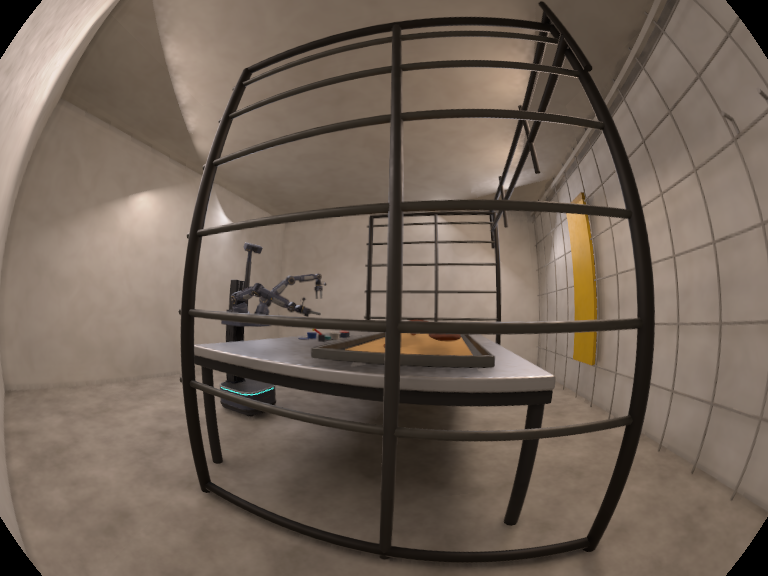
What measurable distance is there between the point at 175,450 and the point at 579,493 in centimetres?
244.5

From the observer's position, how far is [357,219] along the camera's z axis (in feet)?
17.126

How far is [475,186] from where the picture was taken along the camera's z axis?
376.3cm

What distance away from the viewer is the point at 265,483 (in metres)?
1.118

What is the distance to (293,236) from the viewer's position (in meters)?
5.540

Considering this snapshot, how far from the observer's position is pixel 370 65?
1.666 metres

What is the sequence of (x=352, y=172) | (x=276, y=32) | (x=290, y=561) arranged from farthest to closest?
(x=352, y=172) → (x=276, y=32) → (x=290, y=561)

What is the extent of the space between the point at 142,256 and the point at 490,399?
3.786 meters

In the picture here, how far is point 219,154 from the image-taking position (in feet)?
3.584

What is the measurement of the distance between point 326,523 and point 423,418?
1.600 m

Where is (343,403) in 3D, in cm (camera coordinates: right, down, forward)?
(-44.1, 125.8, 272.8)

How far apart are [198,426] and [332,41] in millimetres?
2103

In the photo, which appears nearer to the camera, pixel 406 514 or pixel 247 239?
pixel 406 514

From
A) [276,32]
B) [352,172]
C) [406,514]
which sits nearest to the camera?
[406,514]

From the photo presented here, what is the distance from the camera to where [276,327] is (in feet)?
17.546

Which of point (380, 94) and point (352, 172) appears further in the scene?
point (352, 172)

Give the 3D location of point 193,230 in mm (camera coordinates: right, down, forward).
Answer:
(-887, -268, 1018)

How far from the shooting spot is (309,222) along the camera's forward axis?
548.1cm

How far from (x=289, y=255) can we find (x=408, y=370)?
5043mm

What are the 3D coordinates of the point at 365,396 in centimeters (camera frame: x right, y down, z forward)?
(-7.3, 42.8, 100.3)

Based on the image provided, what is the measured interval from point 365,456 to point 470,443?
2.631ft

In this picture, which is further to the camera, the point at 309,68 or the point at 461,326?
the point at 309,68

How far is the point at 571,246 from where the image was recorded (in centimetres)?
275.7
